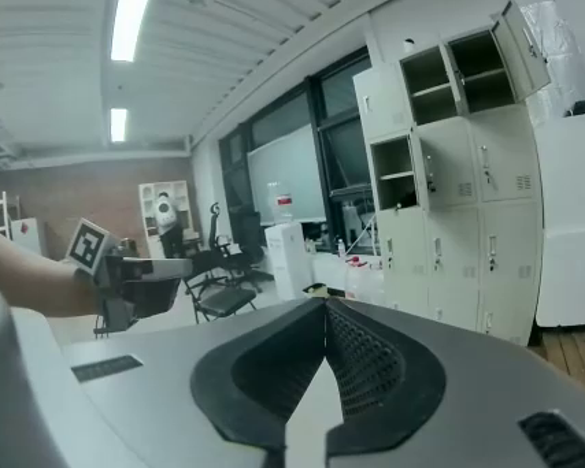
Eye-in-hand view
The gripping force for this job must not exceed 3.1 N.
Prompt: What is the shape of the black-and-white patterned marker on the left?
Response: Square.

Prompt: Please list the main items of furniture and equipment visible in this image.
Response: Lockers, chairs, a water dispenser, shelving and grippers.

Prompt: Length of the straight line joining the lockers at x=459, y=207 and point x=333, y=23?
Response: about 2.00 m

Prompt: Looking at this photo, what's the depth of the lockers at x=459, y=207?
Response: about 0.83 m

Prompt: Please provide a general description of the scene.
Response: The image shows an indoor workspace with pale metal lockers on the right, dark-framed windows along the wall and chairs further back. On the left, an arm extends towards a dark gripper device bearing a black-and-white square marker. The camera's own dark gripper jaws occupy the foreground.

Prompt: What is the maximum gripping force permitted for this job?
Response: The maximum permitted gripping force is 3.1 N.

